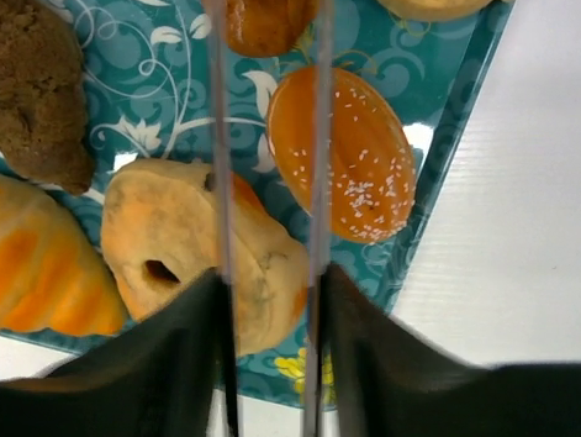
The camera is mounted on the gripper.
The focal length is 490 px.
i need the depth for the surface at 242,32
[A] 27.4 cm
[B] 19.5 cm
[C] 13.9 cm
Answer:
B
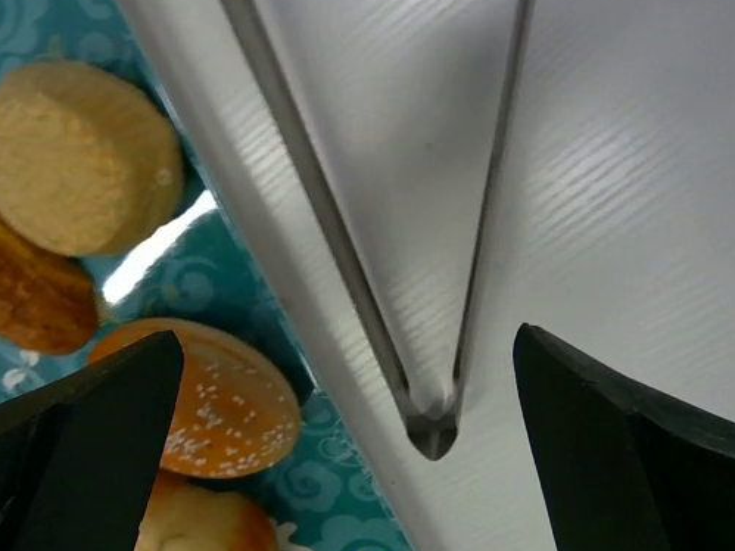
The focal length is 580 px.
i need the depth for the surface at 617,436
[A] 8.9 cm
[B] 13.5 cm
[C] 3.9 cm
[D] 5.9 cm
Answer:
A
